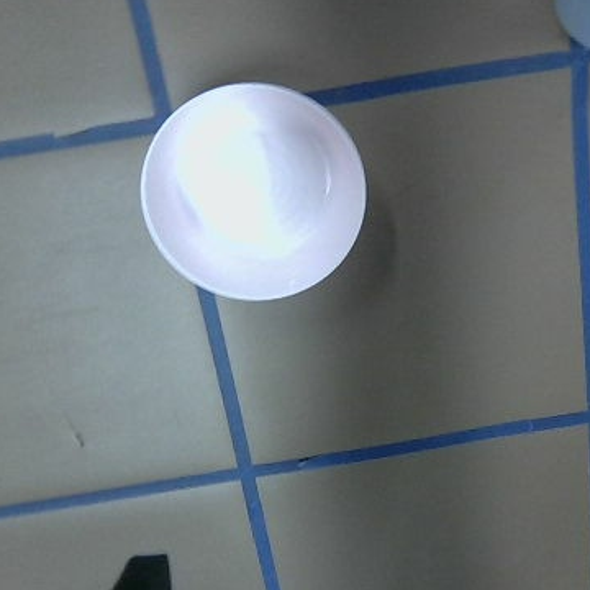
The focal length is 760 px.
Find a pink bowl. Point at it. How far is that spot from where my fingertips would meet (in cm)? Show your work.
Where the fingertips would meet: at (397, 567), depth: about 16.0 cm
Pink bowl: at (253, 192), depth: about 45.1 cm
Ahead = object depth - fingertip depth = 45.1 - 16.0 = 29.1 cm
Right of the fingertips: about -6.3 cm
Down from the fingertips: about -11.8 cm
Straight-line distance = sqrt(ahead^2 + right^2 + down^2) = sqrt(29.1^2 + (-6.3)^2 + (-11.8)^2) = 32.0 cm
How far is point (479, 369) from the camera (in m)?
0.502
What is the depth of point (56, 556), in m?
0.531
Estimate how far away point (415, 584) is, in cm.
55.7
